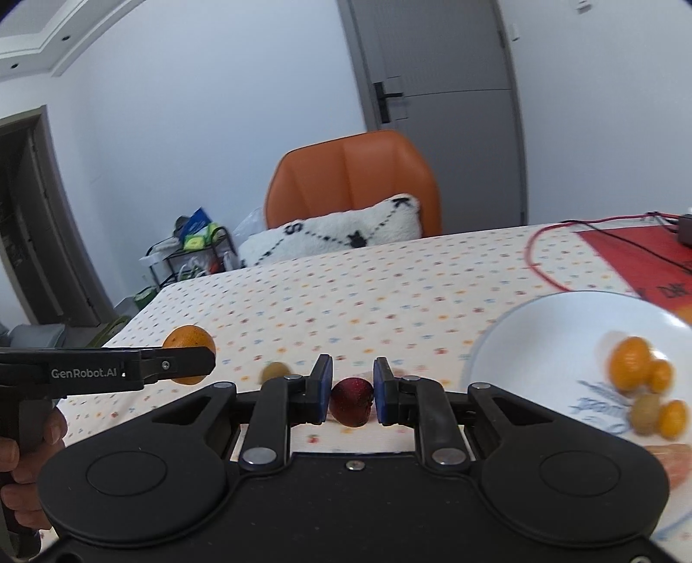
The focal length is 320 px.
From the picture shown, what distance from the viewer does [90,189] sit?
1881 millimetres

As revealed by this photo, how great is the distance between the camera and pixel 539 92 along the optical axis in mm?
1149

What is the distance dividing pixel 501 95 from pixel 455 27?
45.9 cm

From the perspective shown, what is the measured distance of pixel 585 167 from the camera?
0.955m

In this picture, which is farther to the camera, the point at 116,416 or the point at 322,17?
the point at 322,17

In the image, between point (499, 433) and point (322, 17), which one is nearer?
point (499, 433)

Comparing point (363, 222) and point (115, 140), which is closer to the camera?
point (363, 222)

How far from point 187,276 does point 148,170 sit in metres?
0.830

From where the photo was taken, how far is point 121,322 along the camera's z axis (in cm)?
218.9

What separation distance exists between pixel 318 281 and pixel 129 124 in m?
2.246

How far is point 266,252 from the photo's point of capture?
783 mm

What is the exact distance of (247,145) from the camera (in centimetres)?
170.5

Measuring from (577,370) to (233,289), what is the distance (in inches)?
17.55

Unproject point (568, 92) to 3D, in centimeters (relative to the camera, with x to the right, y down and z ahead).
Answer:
(83.9, -76.2, 89.9)

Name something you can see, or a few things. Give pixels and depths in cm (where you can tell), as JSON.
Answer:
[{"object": "white bowl", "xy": [532, 329], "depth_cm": 22.0}, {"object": "small dark red fruit", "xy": [352, 400], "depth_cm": 11.6}, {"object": "small yellow-green fruit", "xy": [277, 371]}]

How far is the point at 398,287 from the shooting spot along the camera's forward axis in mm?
373

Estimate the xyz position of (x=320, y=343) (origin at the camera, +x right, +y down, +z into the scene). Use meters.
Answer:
(-0.035, 0.056, 0.309)

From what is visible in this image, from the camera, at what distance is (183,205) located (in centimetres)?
191.9
